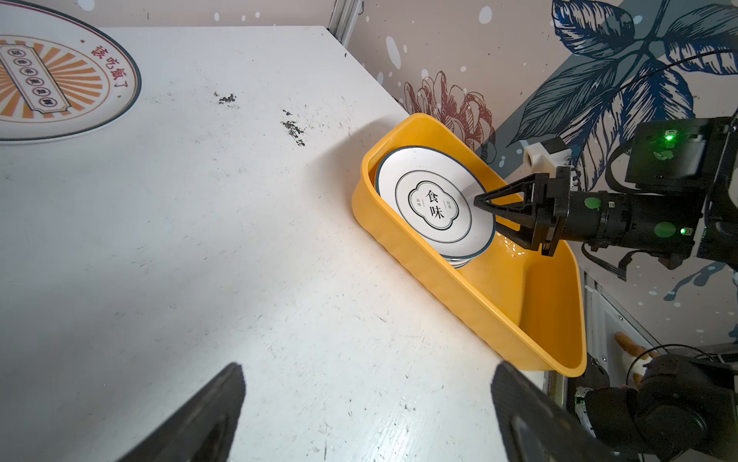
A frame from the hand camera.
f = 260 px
Of the point at (295, 188) and the point at (157, 270), which has the smaller depth? Answer: point at (157, 270)
What's the distance from my viewpoint to the point at (433, 49), in m? Answer: 0.535
Say whether the point at (201, 342) is located less than 0.5 meters from the camera that shot this. Answer: yes
The point at (161, 29) is how far from the camera, in m? Answer: 0.360
